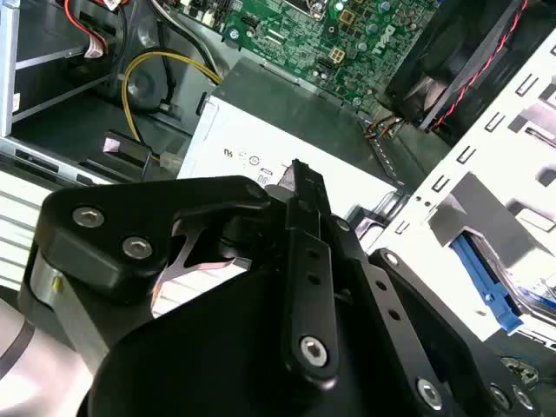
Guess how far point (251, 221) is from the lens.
Seen from the camera, point (251, 221) lies at a depth of 11.3 cm.

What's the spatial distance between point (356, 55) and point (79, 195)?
Measured point to point, point (356, 55) and point (79, 195) are 29.2 cm apart.

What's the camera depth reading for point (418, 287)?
Looking through the camera, point (418, 287) is about 10.7 cm away.

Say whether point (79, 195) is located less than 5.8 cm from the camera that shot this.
no

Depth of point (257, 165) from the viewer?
Seen from the camera, point (257, 165) lies at a depth of 22.2 cm.

